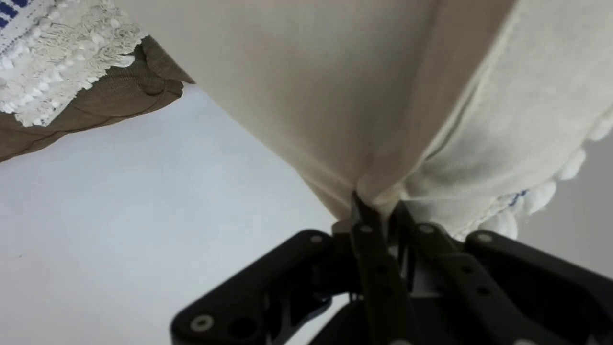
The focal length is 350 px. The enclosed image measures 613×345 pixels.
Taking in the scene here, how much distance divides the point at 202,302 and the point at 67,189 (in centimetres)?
118.8

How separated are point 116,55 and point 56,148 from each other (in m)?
0.691

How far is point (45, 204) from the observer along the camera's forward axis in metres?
1.083

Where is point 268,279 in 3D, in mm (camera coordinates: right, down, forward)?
(-11, 30, 99)

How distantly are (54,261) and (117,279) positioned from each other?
0.748 feet

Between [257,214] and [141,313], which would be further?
[141,313]

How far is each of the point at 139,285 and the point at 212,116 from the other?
0.590m

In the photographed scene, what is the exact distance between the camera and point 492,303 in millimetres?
82

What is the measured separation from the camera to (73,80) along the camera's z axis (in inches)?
21.49

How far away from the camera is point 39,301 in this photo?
1174 millimetres

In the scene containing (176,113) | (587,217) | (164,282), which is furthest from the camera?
(164,282)

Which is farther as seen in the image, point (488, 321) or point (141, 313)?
point (141, 313)

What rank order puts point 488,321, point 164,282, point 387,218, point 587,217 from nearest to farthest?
point 488,321, point 387,218, point 587,217, point 164,282

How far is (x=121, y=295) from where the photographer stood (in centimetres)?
110.1

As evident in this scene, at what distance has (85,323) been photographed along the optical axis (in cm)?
115.3

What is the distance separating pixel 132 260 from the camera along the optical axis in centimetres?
106.2

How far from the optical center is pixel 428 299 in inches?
3.70

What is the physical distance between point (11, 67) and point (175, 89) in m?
0.289

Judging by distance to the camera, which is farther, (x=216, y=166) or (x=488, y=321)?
(x=216, y=166)

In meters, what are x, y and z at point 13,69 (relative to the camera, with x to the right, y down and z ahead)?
(-0.427, -0.151, 0.507)

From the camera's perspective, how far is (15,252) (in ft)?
3.775

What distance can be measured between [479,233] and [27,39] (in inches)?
23.40

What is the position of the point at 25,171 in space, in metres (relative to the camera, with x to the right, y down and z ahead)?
(-0.864, -0.006, 1.071)
